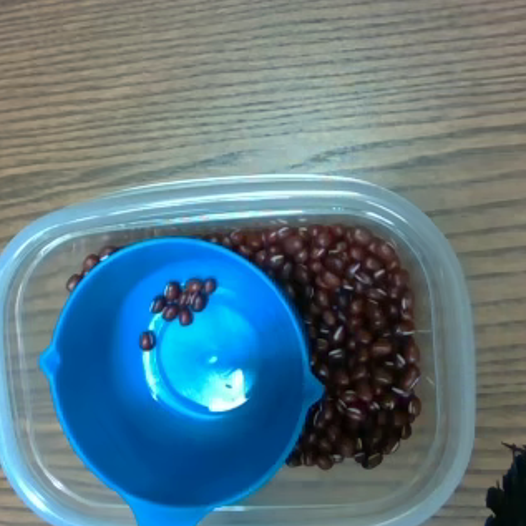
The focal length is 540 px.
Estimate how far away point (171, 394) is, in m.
0.221
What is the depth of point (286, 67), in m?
0.232
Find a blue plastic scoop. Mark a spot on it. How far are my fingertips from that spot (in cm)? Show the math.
Where the fingertips would meet: pixel (243, 480), depth ≈ 9.5 cm
Blue plastic scoop: pixel (180, 412), depth ≈ 22.0 cm
Ahead = object depth − fingertip depth = 22.0 − 9.5 = 12.5 cm
Right of the fingertips ≈ -2.6 cm
Down from the fingertips ≈ 1.8 cm
Straight-line distance = √(ahead² + right² + down²) = √(12.5² + (-2.6)² + 1.8²) = 12.9 cm
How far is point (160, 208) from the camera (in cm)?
17.0
